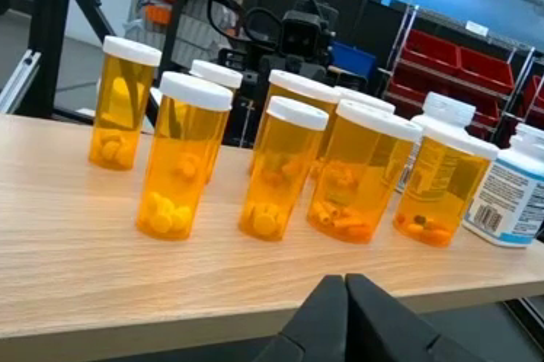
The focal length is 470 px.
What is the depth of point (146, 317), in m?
0.140
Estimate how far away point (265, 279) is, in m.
0.183
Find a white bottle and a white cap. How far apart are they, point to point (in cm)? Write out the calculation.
White bottle: at (524, 178), depth ≈ 31.4 cm
White cap: at (185, 87), depth ≈ 17.2 cm
Offset across the image ≈ 19.5 cm
Depth offset = 31.4 - 17.2 = 14.2 cm
Straight-line distance = √(offset across the image² + depth offset²) = √(19.5² + 14.2²) = 24.1 cm
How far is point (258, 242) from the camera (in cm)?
21.5
